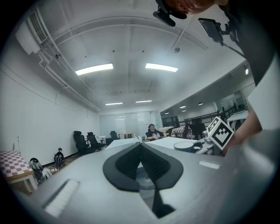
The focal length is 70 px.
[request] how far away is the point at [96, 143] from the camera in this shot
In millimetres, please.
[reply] 2760
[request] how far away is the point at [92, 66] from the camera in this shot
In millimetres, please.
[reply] 1471
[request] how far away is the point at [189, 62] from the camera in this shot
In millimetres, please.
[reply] 2303
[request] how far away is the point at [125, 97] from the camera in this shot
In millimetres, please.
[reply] 5900
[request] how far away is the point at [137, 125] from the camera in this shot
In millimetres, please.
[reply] 5859
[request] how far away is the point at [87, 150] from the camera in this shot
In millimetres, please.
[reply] 2203
